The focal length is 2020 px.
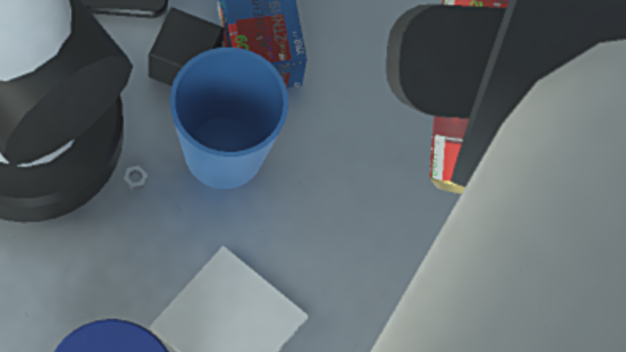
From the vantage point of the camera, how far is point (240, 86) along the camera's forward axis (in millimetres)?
1221

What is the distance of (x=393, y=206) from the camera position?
4.093ft

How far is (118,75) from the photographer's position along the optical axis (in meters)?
1.122

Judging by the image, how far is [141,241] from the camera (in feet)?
4.023

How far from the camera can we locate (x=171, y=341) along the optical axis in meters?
1.197

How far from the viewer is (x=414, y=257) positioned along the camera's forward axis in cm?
123.7

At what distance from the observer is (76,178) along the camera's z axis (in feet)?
3.938

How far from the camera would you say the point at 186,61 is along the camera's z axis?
1.233 meters

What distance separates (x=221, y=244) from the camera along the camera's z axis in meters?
1.230
